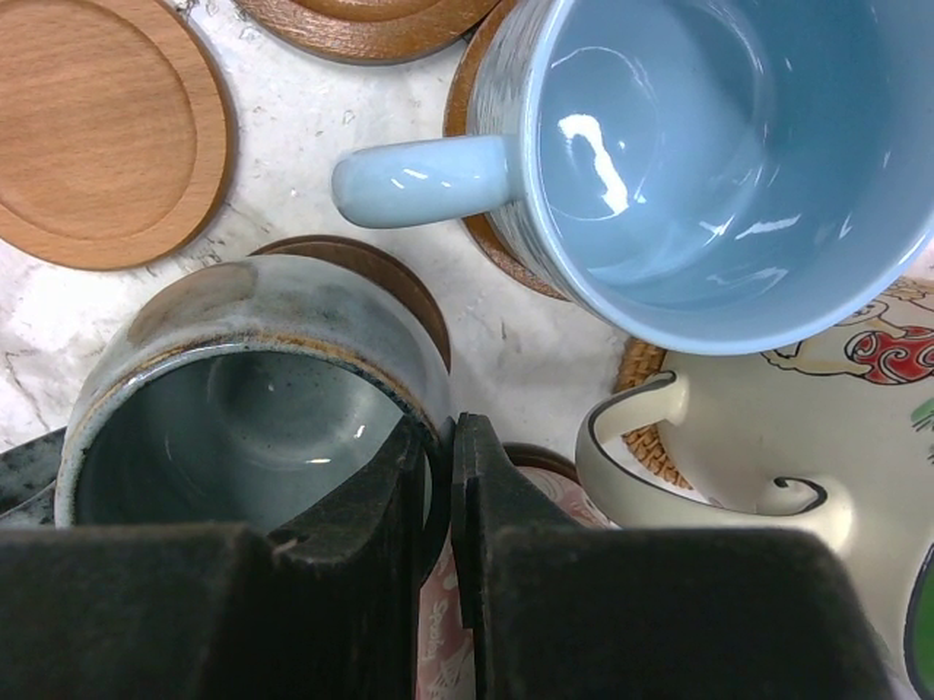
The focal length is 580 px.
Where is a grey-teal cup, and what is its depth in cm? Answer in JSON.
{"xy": [267, 372], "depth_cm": 18.2}
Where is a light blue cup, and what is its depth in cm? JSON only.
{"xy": [708, 166], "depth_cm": 18.7}
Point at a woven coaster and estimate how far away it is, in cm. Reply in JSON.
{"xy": [644, 358], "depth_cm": 21.9}
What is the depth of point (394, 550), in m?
0.066
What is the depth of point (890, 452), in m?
0.128
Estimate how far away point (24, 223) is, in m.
0.180
